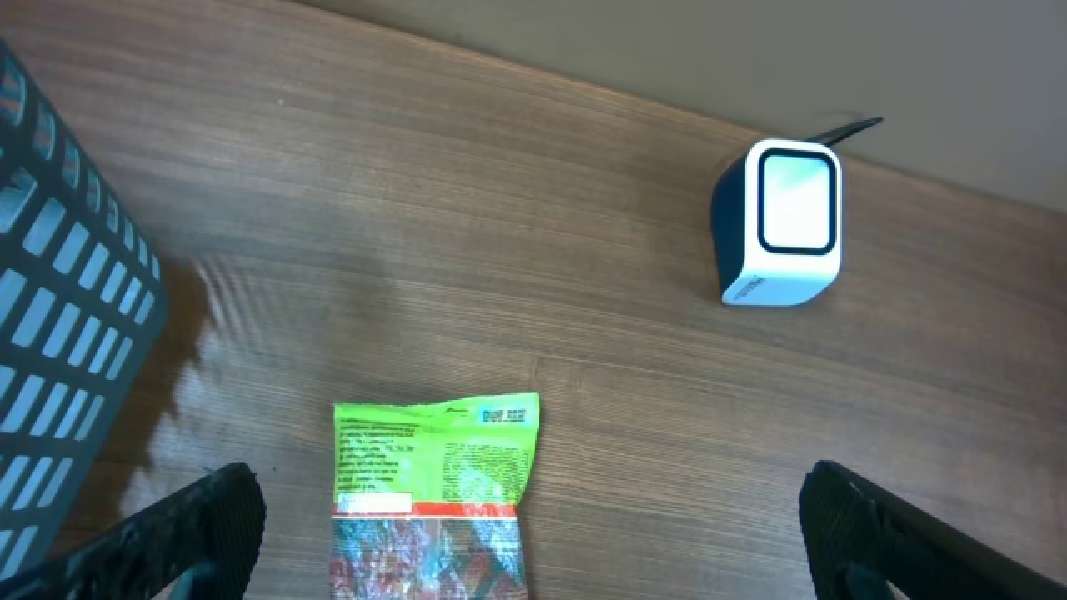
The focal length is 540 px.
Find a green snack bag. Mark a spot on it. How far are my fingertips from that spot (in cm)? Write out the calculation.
Where the fingertips would meet: at (526, 493), depth ≈ 9.5 cm
Green snack bag: at (435, 459), depth ≈ 36.3 cm
Ahead = object depth − fingertip depth = 36.3 − 9.5 = 26.8 cm
Right of the fingertips ≈ -6.3 cm
Down from the fingertips ≈ 7.2 cm
Total distance = √(ahead² + right² + down²) = √(26.8² + (-6.3)² + 7.2²) = 28.5 cm
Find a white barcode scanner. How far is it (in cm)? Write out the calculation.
Position in the image: (776, 199)
Edge pixels: (717, 186), (840, 221)
Span in the image = √((840 − 717)² + (221 − 186)²) = 128 px
Actual span ≈ 10.2 cm
Depth = focal length × actual span / span in the image = 540 × 10.2 / 128 = 43.0 cm
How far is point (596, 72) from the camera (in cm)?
52.1
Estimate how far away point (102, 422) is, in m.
0.33
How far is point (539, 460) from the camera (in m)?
0.40
